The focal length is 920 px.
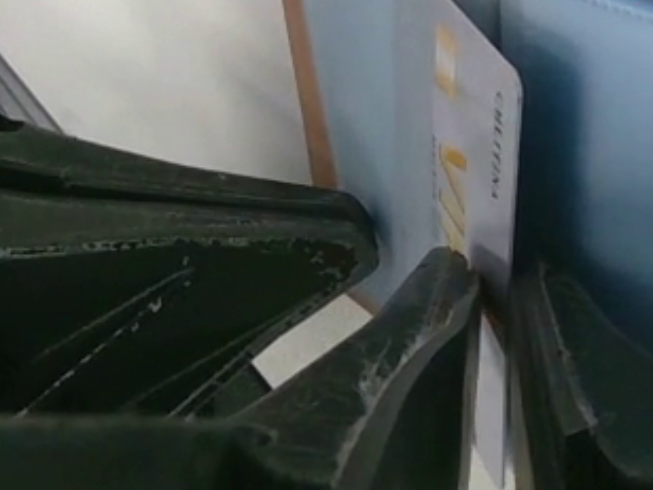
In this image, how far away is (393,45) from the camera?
0.176 metres

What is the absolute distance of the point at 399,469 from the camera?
70mm

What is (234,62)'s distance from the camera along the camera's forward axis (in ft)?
0.868

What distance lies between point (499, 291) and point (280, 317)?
6.9 centimetres

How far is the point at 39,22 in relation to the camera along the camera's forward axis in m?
0.491

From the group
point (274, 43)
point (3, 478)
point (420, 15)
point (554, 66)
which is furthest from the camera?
point (274, 43)

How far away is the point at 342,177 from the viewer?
215mm

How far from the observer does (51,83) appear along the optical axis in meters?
0.507

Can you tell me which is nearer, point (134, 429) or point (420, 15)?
point (134, 429)

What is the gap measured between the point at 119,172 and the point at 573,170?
0.343ft

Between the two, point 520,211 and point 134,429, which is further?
point 520,211

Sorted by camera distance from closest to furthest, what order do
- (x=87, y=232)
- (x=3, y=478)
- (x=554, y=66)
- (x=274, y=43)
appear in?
(x=3, y=478) < (x=554, y=66) < (x=87, y=232) < (x=274, y=43)

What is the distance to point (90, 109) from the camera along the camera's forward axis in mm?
447

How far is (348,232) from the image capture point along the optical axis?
199mm

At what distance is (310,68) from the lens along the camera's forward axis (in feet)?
0.702

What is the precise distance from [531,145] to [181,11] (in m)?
0.176

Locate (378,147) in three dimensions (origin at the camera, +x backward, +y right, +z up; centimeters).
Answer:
(-19.2, 1.1, 2.0)

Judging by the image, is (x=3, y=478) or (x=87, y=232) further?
(x=87, y=232)

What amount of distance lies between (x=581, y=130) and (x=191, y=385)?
11.0 cm

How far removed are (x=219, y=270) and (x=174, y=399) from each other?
3.1 centimetres

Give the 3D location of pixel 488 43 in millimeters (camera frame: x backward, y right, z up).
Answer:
(-137, 25, 31)

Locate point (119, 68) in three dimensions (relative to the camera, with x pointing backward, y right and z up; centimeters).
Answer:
(-37.8, -8.0, 7.0)

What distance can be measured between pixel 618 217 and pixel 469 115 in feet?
0.099
